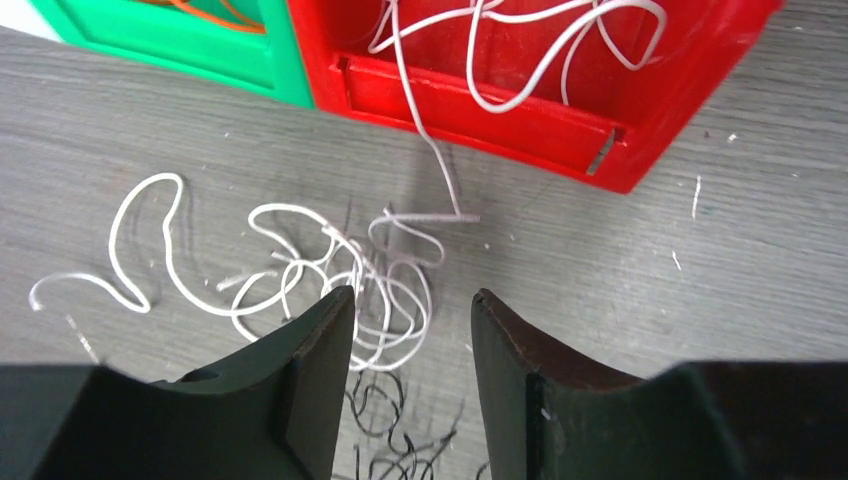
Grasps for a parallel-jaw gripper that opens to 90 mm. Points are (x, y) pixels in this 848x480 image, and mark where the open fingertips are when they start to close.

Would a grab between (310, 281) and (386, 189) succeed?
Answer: Yes

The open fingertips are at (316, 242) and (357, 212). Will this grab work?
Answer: Yes

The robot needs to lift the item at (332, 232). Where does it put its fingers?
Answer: [[316, 253], [369, 217]]

